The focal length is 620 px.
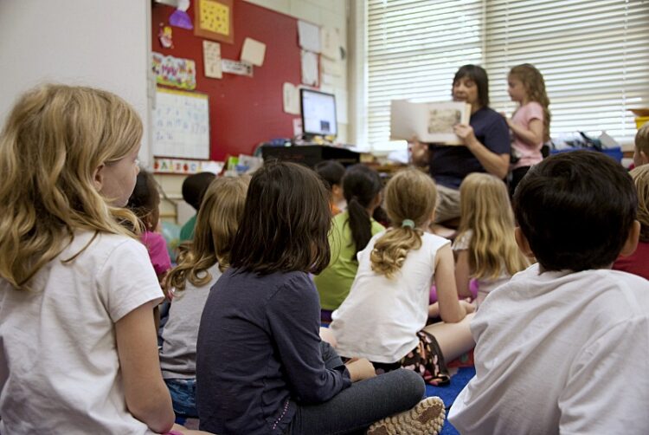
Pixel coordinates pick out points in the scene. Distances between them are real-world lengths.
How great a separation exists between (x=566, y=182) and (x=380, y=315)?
3.28 ft

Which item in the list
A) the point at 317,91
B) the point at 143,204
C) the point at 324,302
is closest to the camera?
the point at 143,204

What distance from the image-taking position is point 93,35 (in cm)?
291

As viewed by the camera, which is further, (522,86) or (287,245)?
(522,86)

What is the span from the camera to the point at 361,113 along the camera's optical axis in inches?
204

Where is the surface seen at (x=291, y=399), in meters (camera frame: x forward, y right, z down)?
(1.23, -0.07, 0.36)

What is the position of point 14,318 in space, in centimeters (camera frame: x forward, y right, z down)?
(88, -44, 14)

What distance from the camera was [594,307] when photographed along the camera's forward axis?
31.4 inches

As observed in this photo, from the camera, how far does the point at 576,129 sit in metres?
4.27

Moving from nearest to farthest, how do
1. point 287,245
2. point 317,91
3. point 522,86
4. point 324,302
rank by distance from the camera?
point 287,245 → point 324,302 → point 522,86 → point 317,91

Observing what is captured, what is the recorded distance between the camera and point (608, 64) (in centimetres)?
416

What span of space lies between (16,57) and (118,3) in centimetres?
61

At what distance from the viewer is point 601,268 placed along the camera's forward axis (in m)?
0.88

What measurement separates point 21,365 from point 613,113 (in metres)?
4.14

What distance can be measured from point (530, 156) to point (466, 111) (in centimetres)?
48

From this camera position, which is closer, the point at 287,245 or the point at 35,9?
the point at 287,245

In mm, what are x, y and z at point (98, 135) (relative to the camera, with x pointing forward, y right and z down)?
(908, -330, -119)

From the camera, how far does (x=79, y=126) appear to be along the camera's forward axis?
90 centimetres

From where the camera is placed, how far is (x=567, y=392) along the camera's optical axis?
80 centimetres

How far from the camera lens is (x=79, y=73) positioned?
9.34 feet

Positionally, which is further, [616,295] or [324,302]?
[324,302]

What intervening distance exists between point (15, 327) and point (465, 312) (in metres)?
1.63

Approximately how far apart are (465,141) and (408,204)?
1.35 meters
